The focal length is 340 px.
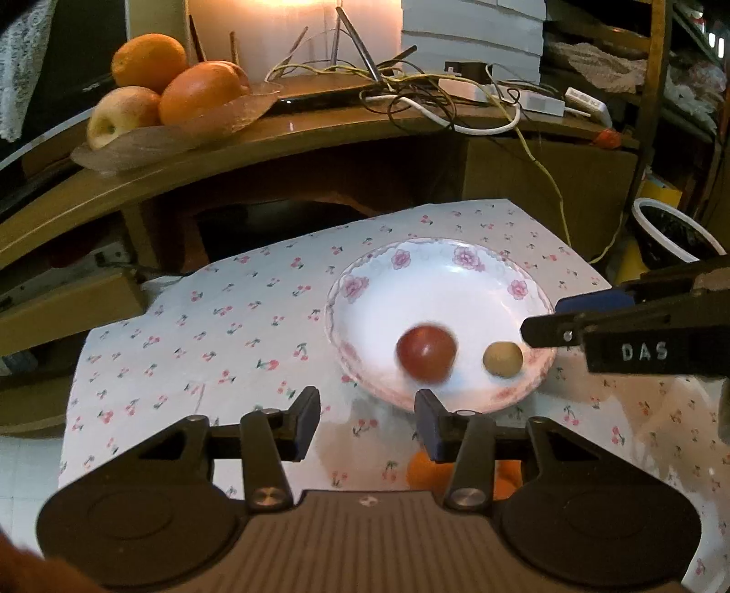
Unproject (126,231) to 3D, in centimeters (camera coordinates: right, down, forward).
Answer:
(-27.0, -9.5, 30.3)

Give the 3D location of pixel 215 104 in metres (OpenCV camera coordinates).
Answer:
(-0.134, -0.186, 0.235)

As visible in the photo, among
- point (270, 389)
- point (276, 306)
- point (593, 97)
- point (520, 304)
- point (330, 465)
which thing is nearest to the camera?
point (330, 465)

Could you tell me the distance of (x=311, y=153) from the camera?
0.427 m

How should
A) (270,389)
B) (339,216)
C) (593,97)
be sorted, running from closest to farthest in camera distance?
(270,389), (339,216), (593,97)

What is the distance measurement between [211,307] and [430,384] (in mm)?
220

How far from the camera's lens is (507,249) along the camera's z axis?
1.169 ft

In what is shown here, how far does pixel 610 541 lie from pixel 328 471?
0.623ft

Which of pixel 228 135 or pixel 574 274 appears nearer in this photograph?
pixel 228 135

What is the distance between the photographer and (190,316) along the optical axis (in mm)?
301

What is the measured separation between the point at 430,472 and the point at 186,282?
1.011 feet

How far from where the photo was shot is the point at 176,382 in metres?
0.248

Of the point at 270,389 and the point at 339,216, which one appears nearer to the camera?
the point at 270,389

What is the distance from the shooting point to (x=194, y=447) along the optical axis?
0.242ft

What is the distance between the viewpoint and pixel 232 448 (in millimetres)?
89

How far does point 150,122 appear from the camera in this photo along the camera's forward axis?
0.229 meters

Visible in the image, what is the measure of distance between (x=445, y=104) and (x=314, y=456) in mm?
409

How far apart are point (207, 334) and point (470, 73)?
0.578 meters

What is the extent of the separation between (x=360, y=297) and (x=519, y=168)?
322mm

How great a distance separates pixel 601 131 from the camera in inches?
16.90

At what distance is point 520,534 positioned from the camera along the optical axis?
1.79 inches

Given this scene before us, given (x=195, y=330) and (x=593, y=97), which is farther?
(x=593, y=97)

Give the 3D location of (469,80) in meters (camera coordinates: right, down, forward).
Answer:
(0.136, -0.313, 0.357)
